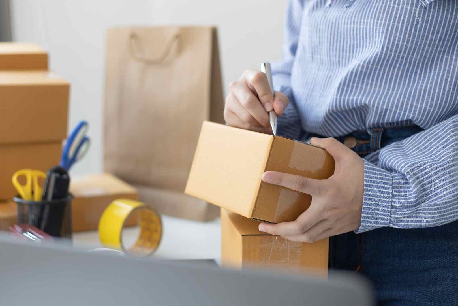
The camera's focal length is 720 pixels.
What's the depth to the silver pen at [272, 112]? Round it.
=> about 44 in
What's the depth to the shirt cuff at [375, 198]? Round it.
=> about 40 in
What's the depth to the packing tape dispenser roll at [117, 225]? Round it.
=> about 51 in
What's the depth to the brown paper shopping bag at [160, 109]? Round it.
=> about 64 in
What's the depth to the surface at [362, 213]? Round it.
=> about 40 in
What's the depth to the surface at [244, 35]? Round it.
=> about 85 in
